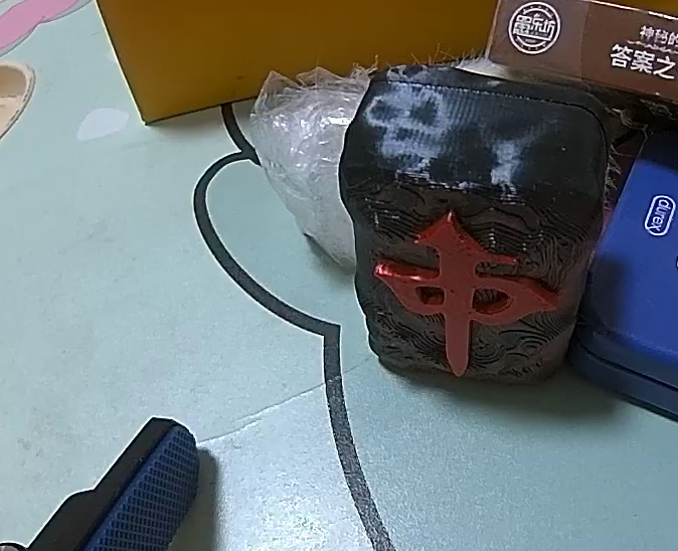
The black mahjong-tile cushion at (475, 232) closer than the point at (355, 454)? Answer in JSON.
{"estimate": true}
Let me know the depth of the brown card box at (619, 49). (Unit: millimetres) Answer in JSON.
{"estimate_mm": 113}
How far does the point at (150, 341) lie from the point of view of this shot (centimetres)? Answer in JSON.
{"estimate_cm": 13.7}
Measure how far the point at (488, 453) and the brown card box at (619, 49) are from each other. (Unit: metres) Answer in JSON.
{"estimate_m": 0.086}
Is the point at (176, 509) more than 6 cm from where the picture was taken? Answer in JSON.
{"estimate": true}
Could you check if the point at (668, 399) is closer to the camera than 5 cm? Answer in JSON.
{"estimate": false}
